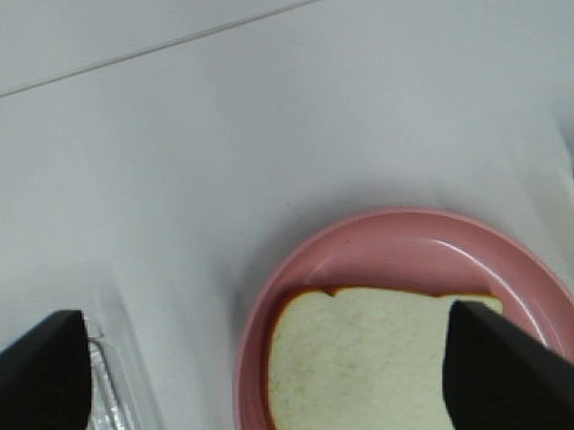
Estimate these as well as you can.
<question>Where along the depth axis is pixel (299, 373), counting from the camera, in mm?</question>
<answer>The camera is 339 millimeters from pixel (299, 373).</answer>
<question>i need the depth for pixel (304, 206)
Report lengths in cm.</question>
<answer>It's roughly 38.0 centimeters from the lens.</answer>
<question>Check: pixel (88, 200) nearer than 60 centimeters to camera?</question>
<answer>yes</answer>
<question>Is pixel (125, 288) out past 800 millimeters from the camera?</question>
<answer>no</answer>
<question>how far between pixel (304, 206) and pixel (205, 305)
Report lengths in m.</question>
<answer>Somewhere around 0.085 meters.</answer>
